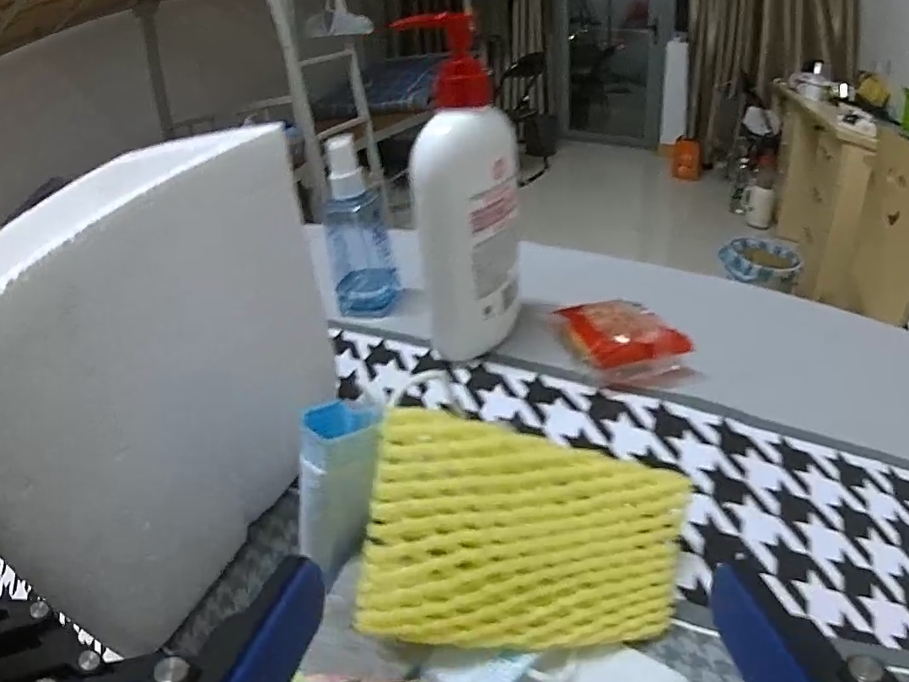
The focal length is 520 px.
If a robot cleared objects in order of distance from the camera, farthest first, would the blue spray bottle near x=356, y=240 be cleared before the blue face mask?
yes
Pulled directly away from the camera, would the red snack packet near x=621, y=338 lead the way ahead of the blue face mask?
yes
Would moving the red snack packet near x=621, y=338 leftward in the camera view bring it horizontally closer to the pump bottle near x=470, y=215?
yes
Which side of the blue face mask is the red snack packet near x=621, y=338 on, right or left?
right
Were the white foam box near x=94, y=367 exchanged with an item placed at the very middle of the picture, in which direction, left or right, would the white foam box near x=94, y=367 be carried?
right
